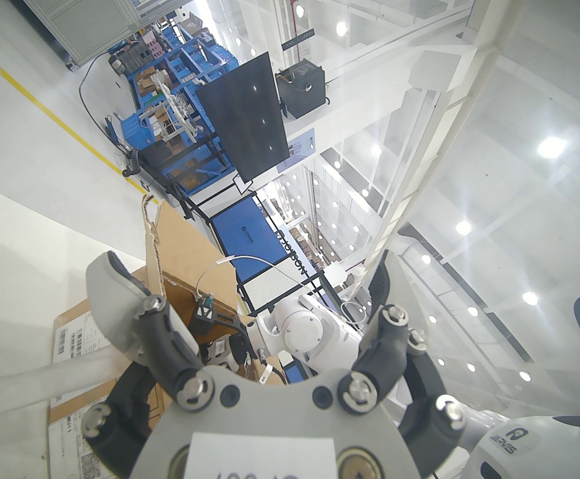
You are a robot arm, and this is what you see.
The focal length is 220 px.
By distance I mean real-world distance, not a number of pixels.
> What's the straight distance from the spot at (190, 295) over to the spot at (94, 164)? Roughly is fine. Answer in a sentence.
The actual distance between the spot at (190, 295) and the spot at (94, 164) is close to 203 centimetres.
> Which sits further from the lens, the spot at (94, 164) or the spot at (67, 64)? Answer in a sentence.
Measured from the camera, the farther of the spot at (67, 64) and the spot at (94, 164) is the spot at (67, 64).
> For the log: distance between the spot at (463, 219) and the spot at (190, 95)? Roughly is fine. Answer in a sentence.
From the spot at (463, 219) to the spot at (190, 95) it is 634 centimetres.
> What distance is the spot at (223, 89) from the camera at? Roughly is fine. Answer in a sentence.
From where the picture was taken, the spot at (223, 89) is about 213 centimetres away.
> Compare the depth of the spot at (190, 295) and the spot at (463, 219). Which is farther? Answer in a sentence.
Of the spot at (190, 295) and the spot at (463, 219), the camera is farther from the spot at (463, 219).
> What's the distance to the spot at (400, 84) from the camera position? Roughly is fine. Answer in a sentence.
The spot at (400, 84) lies at roughly 412 centimetres from the camera.
